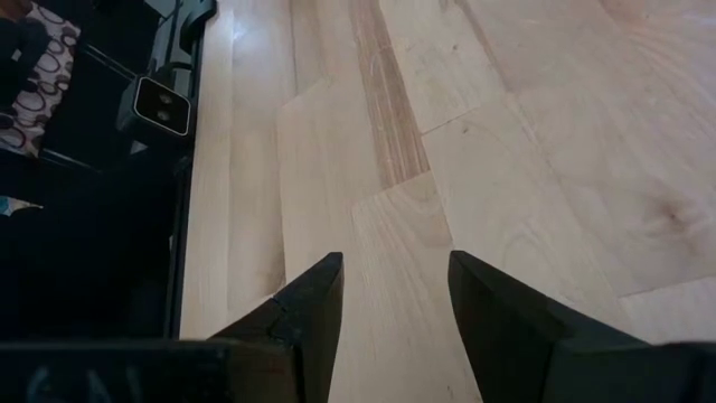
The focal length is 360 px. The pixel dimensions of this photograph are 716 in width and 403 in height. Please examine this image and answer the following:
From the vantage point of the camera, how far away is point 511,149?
0.508 ft

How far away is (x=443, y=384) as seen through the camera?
0.137m

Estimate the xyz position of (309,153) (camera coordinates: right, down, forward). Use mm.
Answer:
(-30, -30, 221)

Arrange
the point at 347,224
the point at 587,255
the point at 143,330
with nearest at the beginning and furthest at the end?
the point at 587,255, the point at 347,224, the point at 143,330

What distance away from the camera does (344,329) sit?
0.167 meters

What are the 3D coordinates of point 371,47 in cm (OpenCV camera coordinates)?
(0.8, -9.7, 22.5)

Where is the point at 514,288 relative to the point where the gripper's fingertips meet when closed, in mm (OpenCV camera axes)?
(23, 0, -30)

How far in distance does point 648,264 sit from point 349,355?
4.64 inches

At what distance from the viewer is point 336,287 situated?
0.087 meters

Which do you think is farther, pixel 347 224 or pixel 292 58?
pixel 292 58

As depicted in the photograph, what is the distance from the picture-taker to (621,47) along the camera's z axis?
0.145 meters

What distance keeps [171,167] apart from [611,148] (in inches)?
11.94

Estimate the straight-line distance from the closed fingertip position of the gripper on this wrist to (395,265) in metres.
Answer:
0.056

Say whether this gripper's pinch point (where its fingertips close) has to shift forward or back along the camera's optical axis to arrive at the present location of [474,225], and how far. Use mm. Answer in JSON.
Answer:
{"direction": "forward", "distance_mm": 43}

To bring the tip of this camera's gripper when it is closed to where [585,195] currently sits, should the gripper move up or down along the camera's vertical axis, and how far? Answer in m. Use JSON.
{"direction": "up", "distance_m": 0.022}

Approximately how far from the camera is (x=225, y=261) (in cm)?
22.7

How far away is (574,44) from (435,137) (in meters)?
0.070

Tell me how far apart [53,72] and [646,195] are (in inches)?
95.33

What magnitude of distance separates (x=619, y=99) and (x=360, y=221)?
0.120 metres

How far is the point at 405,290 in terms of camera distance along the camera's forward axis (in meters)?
0.158

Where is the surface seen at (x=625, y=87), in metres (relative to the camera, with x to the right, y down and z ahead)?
(0.103, -0.045, 0.139)

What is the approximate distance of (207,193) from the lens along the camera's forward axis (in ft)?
0.868

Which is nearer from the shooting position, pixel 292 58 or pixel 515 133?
pixel 515 133

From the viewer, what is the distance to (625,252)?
0.121 meters

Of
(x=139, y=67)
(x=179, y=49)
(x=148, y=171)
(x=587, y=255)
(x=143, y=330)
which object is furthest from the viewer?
(x=139, y=67)

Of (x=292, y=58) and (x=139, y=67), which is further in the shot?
(x=139, y=67)

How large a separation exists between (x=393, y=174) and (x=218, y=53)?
0.247 meters
